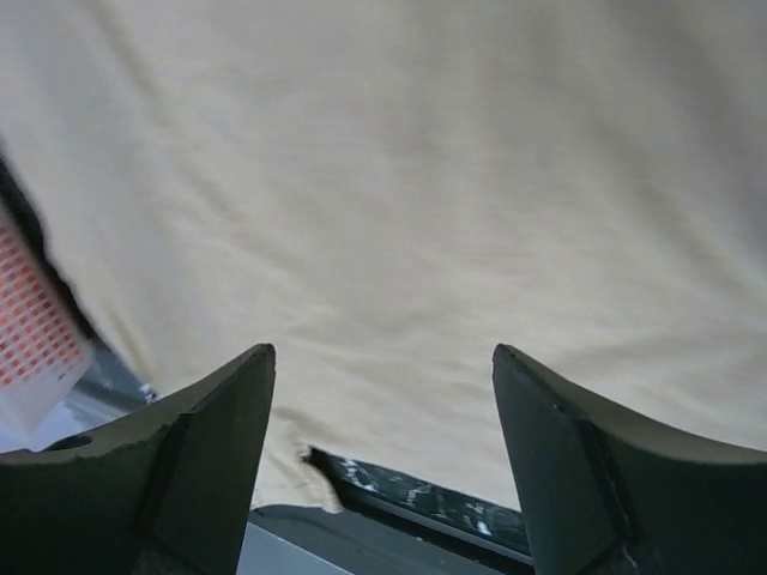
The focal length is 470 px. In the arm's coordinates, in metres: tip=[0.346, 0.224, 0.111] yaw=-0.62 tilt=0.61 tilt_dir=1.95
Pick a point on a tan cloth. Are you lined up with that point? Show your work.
Tan cloth: at (385, 188)
Spot straight below the gripper: (487, 242)
Gap right in the picture ≈ -0.053 m
Gap up in the picture ≈ 0.017 m
Picture right, in the arm's axes = (cos(yaw), sin(yaw)) = (cos(-0.62), sin(-0.62)) = (0.814, -0.581)
Picture up, in the arm's axes = (-sin(yaw), cos(yaw)) = (0.581, 0.814)
Move = gap right × picture right + gap up × picture up = -0.053 × (0.814, -0.581) + 0.017 × (0.581, 0.814) = (-0.033, 0.045) m
Goal = tip + move = (0.346, 0.224) + (-0.033, 0.045) = (0.313, 0.269) m
Length of the move = √((-0.033)² + 0.045²) = 0.056 m
Lined up (within 0.02 m)? 0.056 ≥ 0.02, so no
